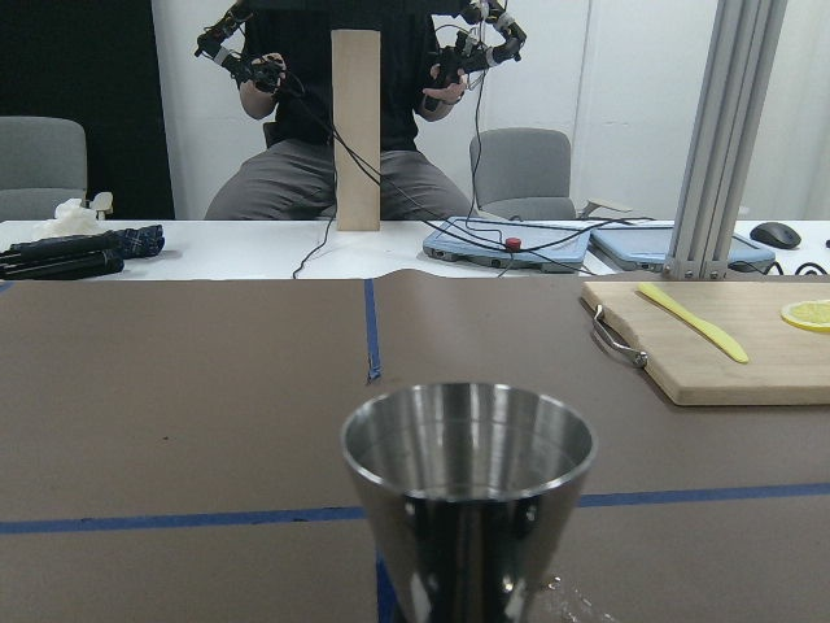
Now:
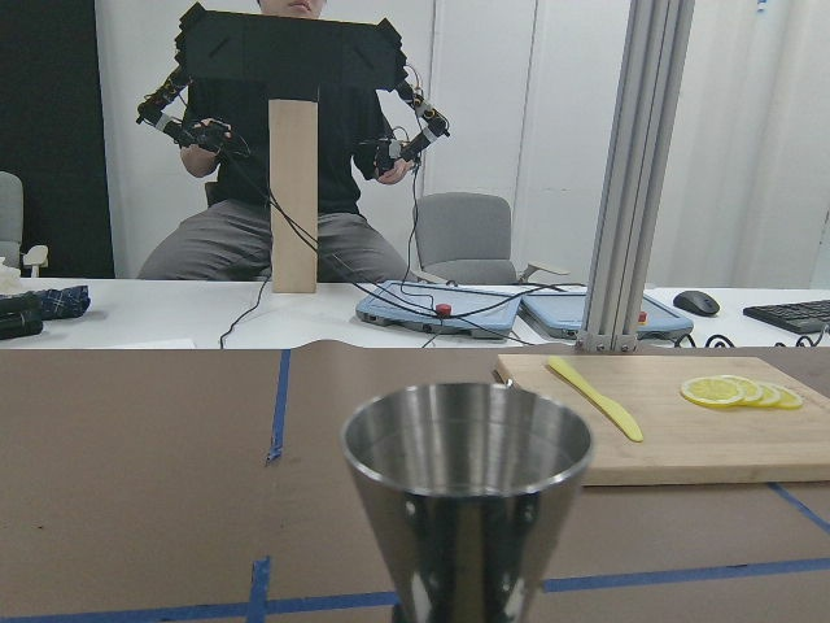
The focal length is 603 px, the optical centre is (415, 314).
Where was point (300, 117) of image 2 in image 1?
[363, 47]
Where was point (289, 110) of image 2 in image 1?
[352, 40]
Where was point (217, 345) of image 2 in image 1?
[295, 278]
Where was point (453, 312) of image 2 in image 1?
[523, 245]
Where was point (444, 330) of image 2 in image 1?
[513, 264]
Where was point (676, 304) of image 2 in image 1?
[753, 236]
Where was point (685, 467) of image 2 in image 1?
[795, 388]
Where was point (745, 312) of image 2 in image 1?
[827, 244]
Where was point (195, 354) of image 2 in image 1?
[283, 283]
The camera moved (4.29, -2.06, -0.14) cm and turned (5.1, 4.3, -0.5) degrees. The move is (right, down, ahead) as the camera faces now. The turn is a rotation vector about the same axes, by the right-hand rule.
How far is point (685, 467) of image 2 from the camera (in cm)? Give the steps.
In image 1: (795, 388)
Lens distortion: small
Without the rotation = (795, 388) rotated by (-5.1, -4.3, 0.5) degrees = (739, 442)
Parallax in x = 739 - 685 = 54 px
Pixels from centre = 739 - 415 = 324 px
Depth = (focal length × move right - pixels from centre × move ahead) / parallax = (603 × 4.29 - 324 × (-0.14)) / 54 = (2586.87 - (-45.36)) / 54 = 2632.23 / 54 = 48.7 cm
